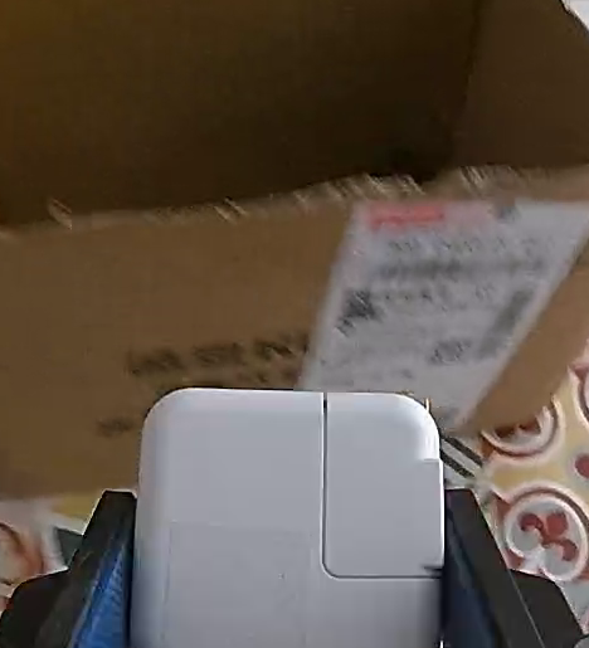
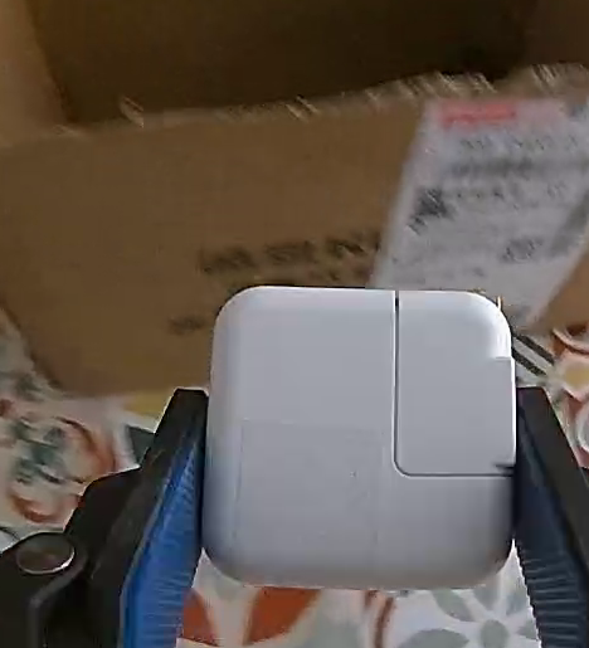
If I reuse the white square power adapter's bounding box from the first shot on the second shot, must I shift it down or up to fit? up
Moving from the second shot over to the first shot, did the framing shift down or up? up
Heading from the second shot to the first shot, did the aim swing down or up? up
